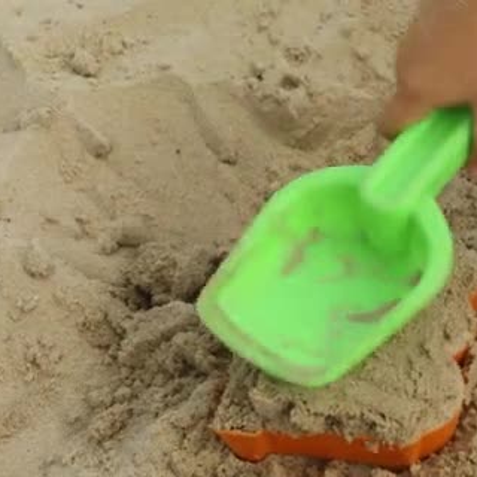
which is nearer, the point at (388, 374) or the point at (237, 161)
=> The point at (388, 374)
please estimate depth for the orange sand mold
Answer in m.
=> 0.845 m
Distance of the point at (361, 239) from the lens? Answer in m.
=> 0.883 m
depth of the point at (112, 319)
Answer in m.
=> 0.915 m
How much distance lies between the orange sand mold at (346, 446) and the point at (361, 239), point to point? Answer in m.
=> 0.102 m
dist the point at (237, 161) to the point at (112, 319)? Answer in m.
=> 0.130 m
